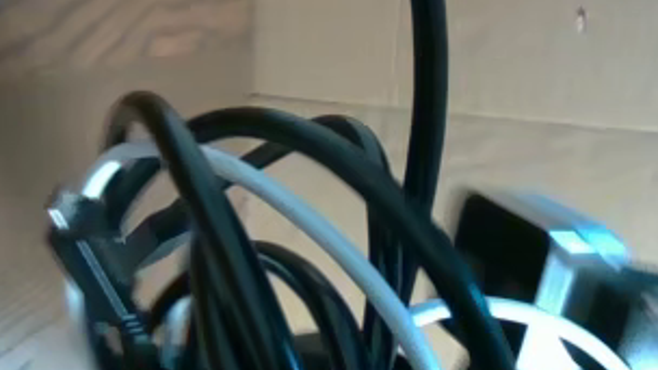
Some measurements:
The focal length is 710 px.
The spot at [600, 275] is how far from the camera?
I'd estimate 16.7 centimeters.
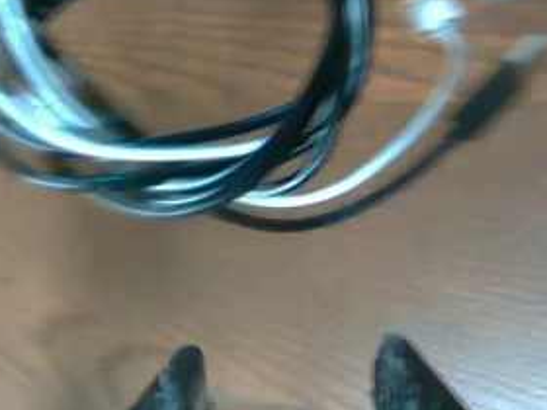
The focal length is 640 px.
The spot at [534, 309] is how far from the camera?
I'd estimate 29.3 centimeters.
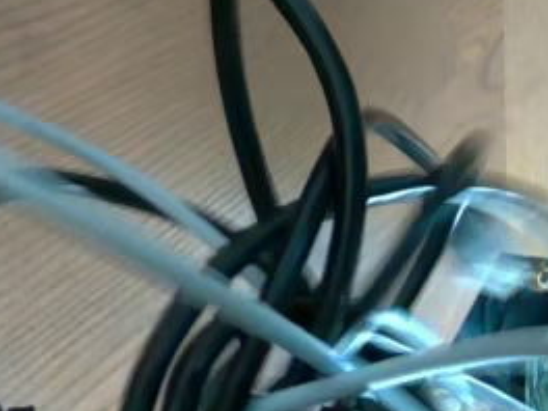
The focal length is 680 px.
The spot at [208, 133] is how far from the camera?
I'd estimate 32.2 centimeters.
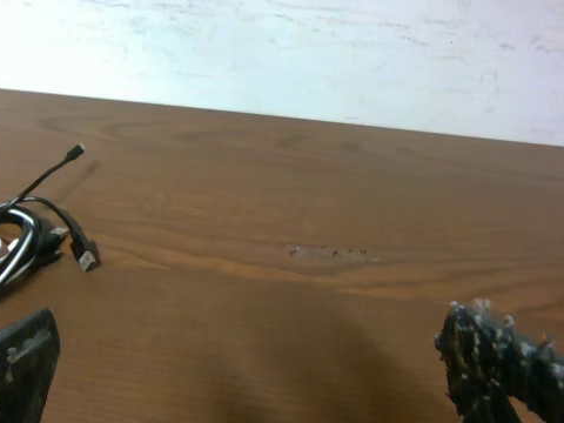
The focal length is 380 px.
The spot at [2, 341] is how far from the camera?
I'd estimate 7.4 centimeters.
